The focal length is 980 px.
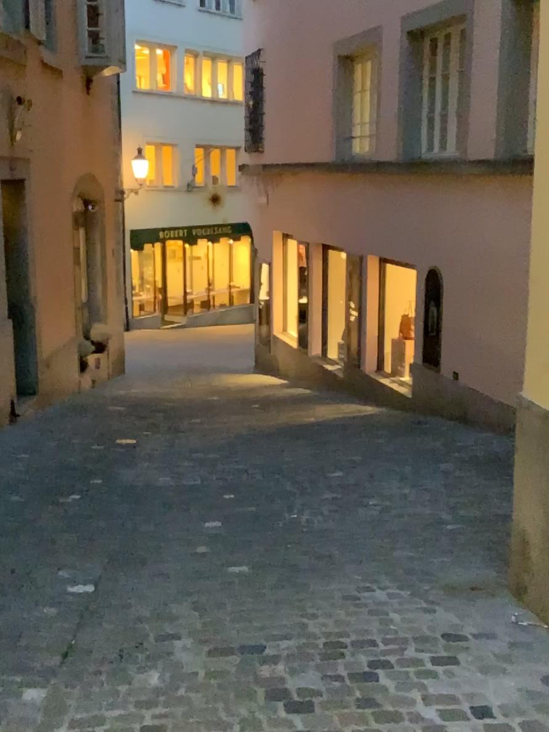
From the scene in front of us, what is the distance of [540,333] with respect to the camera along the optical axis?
3853 millimetres

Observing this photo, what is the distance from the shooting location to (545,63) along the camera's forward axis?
3.63m

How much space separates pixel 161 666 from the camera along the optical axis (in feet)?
11.7

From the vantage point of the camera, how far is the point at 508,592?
425 cm

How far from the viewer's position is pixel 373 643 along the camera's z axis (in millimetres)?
3714

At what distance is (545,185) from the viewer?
144 inches

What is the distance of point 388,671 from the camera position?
3.44 meters

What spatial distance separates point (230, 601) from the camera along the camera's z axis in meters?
4.29
